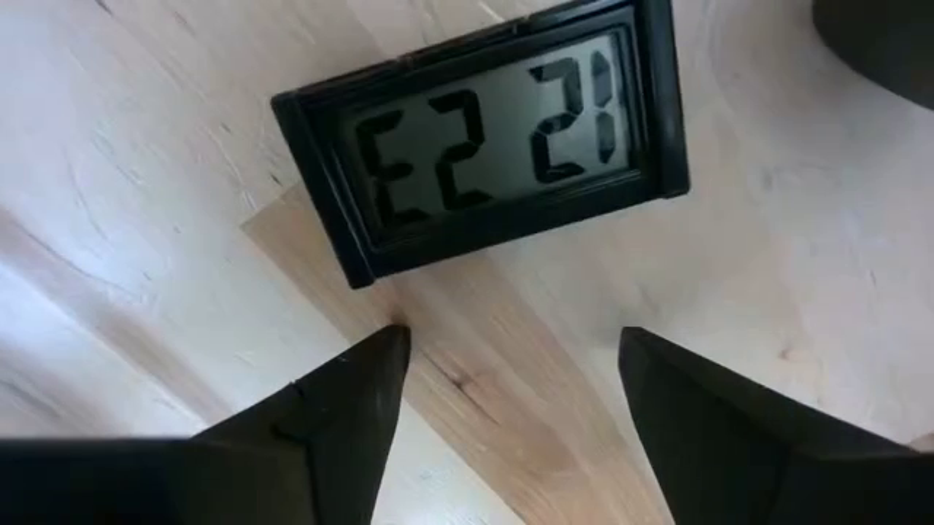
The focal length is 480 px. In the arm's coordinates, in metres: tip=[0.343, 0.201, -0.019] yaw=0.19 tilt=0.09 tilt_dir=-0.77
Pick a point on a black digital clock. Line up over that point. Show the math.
Black digital clock: at (498, 137)
Spot straight below the gripper: (514, 345)
Offset right in the image ≈ -0.006 m
Offset up in the image ≈ 0.049 m
Image right, in the arm's axes = (cos(yaw), sin(yaw)) = (cos(0.19), sin(0.19)) = (0.982, 0.189)
Image up, in the arm's axes = (-sin(yaw), cos(yaw)) = (-0.189, 0.982)
Move = offset right × image right + offset up × image up = -0.006 × (0.982, 0.189) + 0.049 × (-0.189, 0.982) = (-0.015, 0.047) m
Target = tip + move = (0.343, 0.201) + (-0.015, 0.047) = (0.328, 0.248) m
Length of the move = √((-0.015)² + 0.047²) = 0.049 m
Already lined up (within 0.02 m)? 0.049 ≥ 0.02, so no
